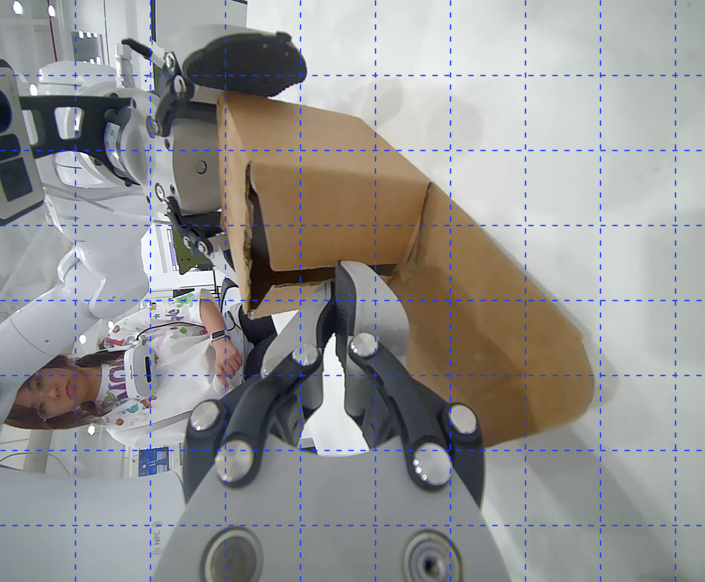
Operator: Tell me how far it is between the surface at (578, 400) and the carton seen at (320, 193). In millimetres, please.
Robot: 111
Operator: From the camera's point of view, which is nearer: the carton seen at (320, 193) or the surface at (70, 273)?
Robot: carton seen at (320, 193)
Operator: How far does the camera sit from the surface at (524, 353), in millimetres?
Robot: 88
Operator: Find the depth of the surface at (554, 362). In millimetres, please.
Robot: 80
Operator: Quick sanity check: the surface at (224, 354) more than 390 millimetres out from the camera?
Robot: Yes.
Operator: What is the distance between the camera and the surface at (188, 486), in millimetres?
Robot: 56
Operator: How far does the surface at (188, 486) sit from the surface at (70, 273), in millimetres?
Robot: 512
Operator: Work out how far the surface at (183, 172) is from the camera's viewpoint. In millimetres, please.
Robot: 155
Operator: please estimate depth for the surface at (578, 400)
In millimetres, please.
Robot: 75
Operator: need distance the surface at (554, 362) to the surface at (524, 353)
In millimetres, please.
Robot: 9
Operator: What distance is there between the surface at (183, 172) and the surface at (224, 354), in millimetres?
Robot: 731
